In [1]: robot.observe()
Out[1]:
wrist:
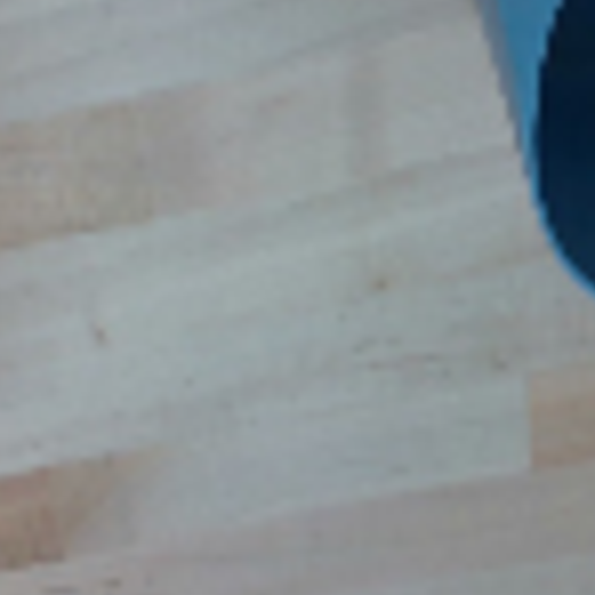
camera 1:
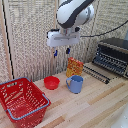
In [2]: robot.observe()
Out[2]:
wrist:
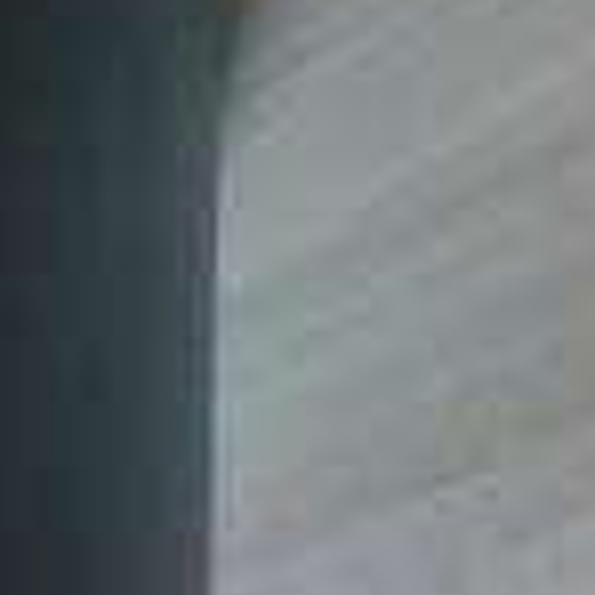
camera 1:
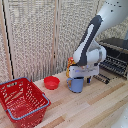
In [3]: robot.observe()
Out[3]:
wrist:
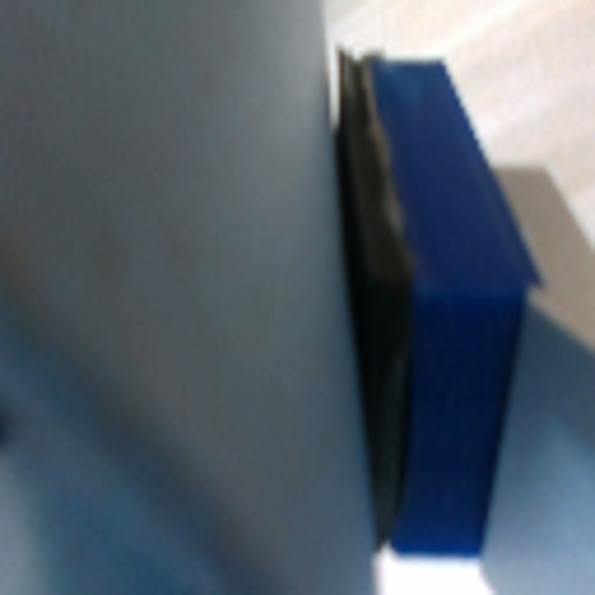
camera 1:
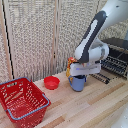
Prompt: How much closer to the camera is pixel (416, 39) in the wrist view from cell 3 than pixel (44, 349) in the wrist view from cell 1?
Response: 25.3 centimetres

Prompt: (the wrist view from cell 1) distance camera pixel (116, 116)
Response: ~34.6 centimetres

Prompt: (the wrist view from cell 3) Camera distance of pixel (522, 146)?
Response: ~14.0 centimetres

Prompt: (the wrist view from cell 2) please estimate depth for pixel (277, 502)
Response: ~14.1 centimetres

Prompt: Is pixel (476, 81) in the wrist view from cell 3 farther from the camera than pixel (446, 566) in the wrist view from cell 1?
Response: Nope

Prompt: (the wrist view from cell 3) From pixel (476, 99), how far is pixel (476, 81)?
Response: ~0.3 centimetres

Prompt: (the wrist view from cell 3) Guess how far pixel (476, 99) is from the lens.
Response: ~13.5 centimetres

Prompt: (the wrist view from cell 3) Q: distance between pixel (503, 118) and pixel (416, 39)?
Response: ~2.7 centimetres

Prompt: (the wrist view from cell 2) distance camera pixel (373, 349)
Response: ~12.8 centimetres

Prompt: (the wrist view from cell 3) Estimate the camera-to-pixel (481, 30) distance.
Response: ~12.8 centimetres

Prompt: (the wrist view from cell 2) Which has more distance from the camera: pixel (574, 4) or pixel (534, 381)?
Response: Pixel (534, 381)

